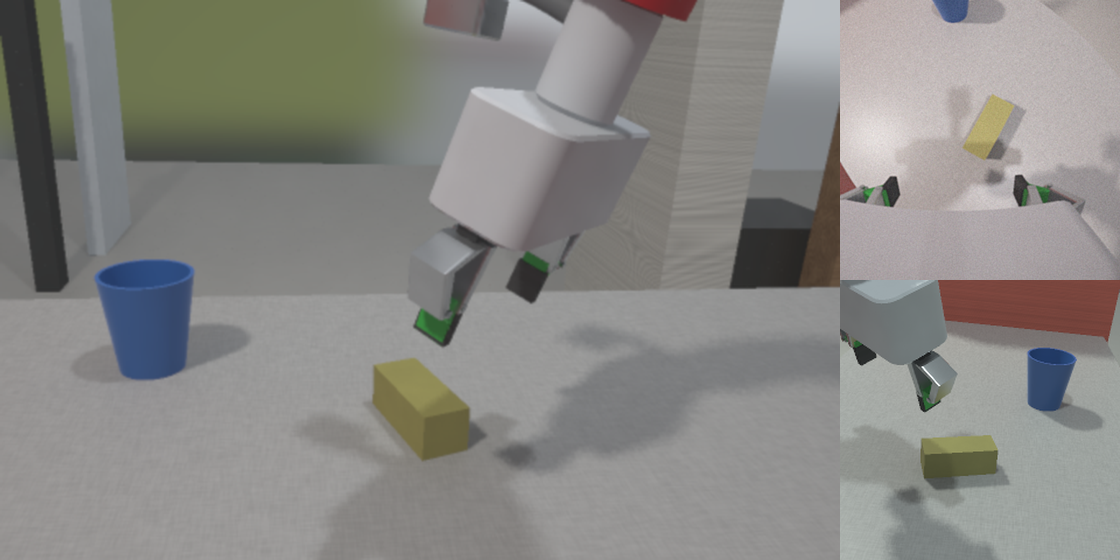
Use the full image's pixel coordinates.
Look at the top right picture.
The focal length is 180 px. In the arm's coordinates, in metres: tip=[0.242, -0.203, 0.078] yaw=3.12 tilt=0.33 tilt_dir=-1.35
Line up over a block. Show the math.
Block: pixel (988, 127)
Where the gripper would land: (965, 169)
Gap right in the picture ≈ 0.034 m
Gap up in the picture ≈ 0.059 m
Picture right, in the arm's axes = (cos(yaw), sin(yaw)) = (cos(3.12), sin(3.12)) = (-1.000, 0.022)
Picture up, in the arm's axes = (-sin(yaw), cos(yaw)) = (-0.022, -1.000)
Move = gap right × picture right + gap up × picture up = 0.034 × (-1.000, 0.022) + 0.059 × (-0.022, -1.000) = (-0.035, -0.058) m
Target = tip + move = (0.242, -0.203) + (-0.035, -0.058) = (0.207, -0.261) m
Length of the move = √((-0.035)² + (-0.058)²) = 0.068 m
Lined up before moving (within 0.02 m)? 0.068 ≥ 0.02, so no
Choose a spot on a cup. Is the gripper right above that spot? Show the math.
Cup: pixel (953, 3)
Where the gripper would land: (965, 169)
Gap right in the picture ≈ -0.007 m
Gap up in the picture ≈ 0.249 m
Picture right, in the arm's axes = (cos(yaw), sin(yaw)) = (cos(3.12), sin(3.12)) = (-1.000, 0.022)
Picture up, in the arm's axes = (-sin(yaw), cos(yaw)) = (-0.022, -1.000)
Move = gap right × picture right + gap up × picture up = -0.007 × (-1.000, 0.022) + 0.249 × (-0.022, -1.000) = (0.002, -0.249) m
Target = tip + move = (0.242, -0.203) + (0.002, -0.249) = (0.244, -0.452) m
Length of the move = √(0.002² + (-0.249)²) = 0.249 m
Lined up (within 0.02 m)? 0.249 ≥ 0.02, so no
